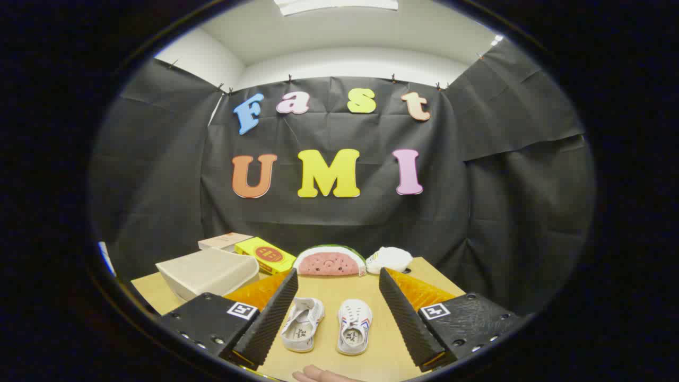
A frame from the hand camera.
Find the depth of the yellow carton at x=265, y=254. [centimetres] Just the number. 64.4
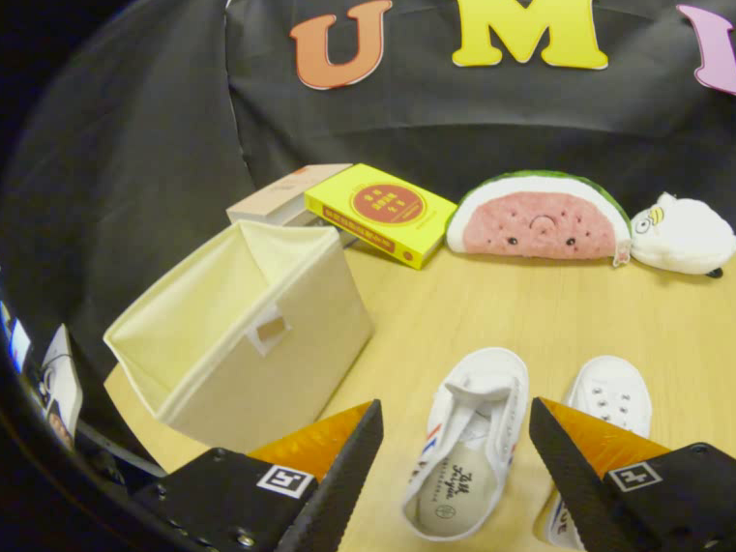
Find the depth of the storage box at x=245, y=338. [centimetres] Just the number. 23.0
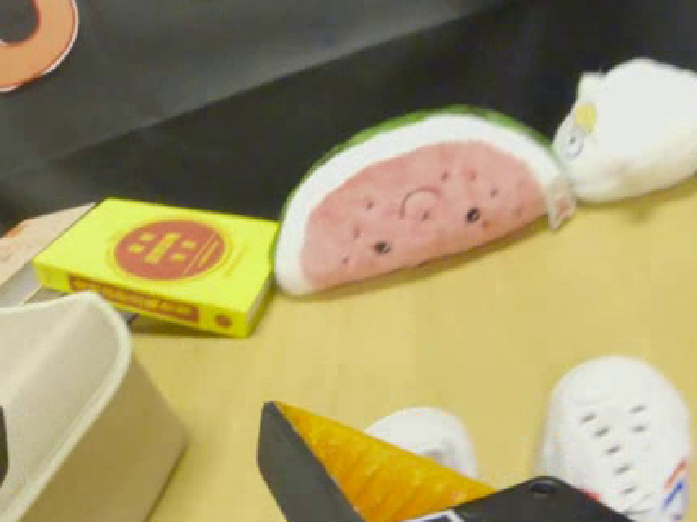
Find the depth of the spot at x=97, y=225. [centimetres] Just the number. 57.5
